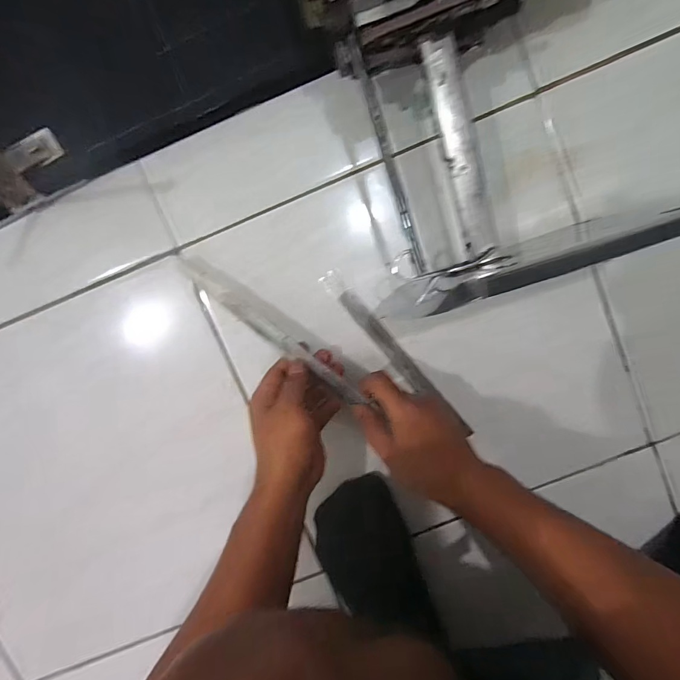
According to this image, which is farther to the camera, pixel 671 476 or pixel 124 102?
pixel 671 476

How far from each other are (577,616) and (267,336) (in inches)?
13.01

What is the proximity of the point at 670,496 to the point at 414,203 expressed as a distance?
44.4cm

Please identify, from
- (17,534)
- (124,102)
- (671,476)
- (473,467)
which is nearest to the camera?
(473,467)

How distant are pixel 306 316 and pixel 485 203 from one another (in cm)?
22.1

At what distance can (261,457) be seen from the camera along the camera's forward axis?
0.350m

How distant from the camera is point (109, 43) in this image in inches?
14.11

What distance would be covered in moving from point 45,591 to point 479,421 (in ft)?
1.945

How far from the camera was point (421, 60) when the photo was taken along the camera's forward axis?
11.85 inches

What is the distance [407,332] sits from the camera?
0.434 metres

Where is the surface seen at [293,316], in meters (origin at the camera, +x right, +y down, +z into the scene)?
(-0.051, -0.026, 0.432)

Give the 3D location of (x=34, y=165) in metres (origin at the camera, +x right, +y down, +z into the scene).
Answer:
(-0.295, -0.169, 0.386)

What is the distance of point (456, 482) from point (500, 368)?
0.550 ft

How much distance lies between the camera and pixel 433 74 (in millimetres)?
301

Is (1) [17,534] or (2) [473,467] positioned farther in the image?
(1) [17,534]

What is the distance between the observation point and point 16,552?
0.508 m

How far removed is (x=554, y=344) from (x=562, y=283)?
0.067 metres

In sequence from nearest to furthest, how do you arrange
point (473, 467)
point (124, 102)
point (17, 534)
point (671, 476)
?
point (473, 467), point (124, 102), point (671, 476), point (17, 534)

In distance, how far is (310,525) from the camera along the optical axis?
0.464 metres

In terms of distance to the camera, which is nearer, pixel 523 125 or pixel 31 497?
pixel 523 125

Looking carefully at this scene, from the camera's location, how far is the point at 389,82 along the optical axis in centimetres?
38.8

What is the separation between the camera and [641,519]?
19.00 inches

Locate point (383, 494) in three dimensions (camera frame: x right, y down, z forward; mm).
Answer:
(47, 167, 433)
